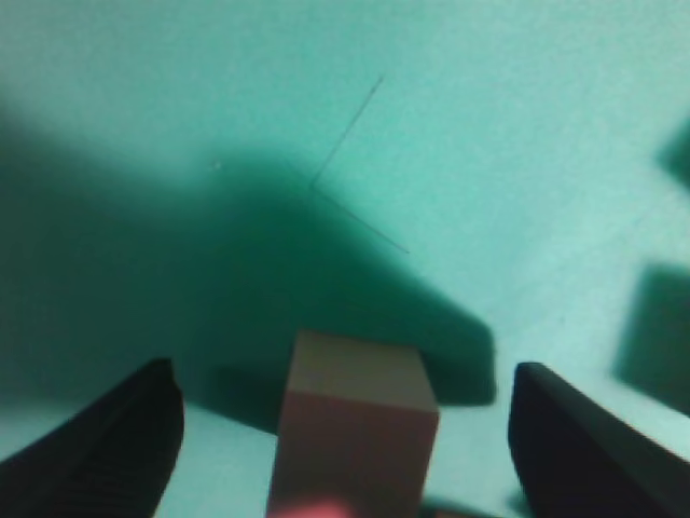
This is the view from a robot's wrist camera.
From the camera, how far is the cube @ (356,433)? 0.097 m
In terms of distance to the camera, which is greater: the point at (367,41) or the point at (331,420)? The point at (367,41)
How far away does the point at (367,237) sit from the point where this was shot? 0.127 m
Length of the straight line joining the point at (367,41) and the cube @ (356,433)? 0.082 m
